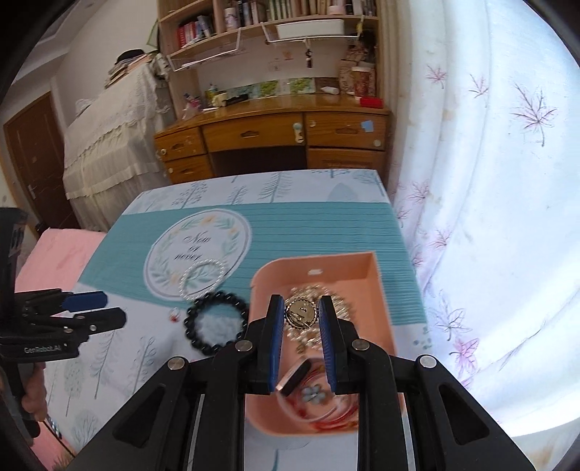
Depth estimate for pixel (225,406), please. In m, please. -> about 0.047 m
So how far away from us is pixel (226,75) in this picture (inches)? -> about 43.2 in
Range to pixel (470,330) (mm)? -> about 283 mm
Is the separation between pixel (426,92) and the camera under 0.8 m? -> yes
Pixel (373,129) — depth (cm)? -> about 77.0 cm
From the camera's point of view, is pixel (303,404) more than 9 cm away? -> yes
